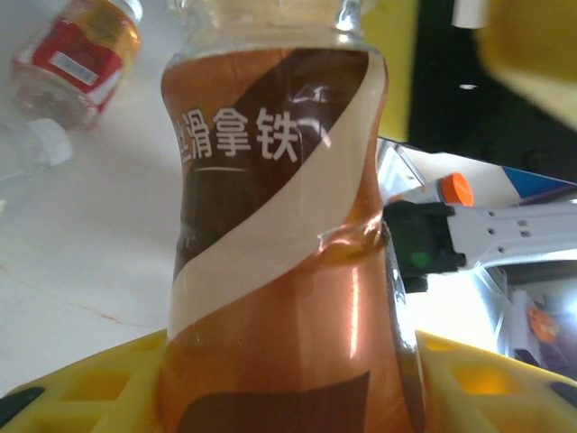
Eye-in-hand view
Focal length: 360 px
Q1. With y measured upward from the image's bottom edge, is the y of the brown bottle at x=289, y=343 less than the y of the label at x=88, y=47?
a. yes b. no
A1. a. yes

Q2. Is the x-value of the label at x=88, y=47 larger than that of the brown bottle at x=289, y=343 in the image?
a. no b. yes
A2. a. no

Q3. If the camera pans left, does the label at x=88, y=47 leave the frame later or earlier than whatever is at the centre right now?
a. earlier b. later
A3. b. later

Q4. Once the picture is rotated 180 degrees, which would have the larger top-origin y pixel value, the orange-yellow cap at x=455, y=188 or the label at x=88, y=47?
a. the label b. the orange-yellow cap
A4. a. the label

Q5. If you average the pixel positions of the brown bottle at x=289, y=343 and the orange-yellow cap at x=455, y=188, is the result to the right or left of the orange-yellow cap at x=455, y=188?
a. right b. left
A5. b. left

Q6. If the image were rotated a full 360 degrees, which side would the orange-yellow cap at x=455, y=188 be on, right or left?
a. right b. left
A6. a. right

